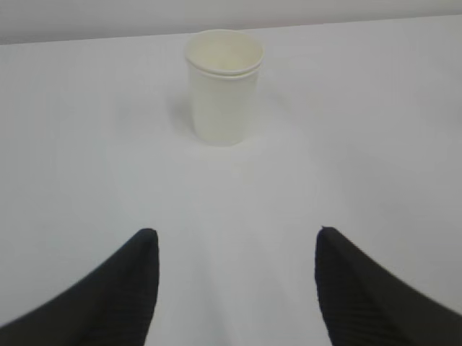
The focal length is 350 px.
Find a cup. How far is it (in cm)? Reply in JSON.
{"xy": [224, 58], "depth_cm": 31.8}
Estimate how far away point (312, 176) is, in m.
0.313
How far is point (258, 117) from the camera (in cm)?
37.1
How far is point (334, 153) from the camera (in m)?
0.339
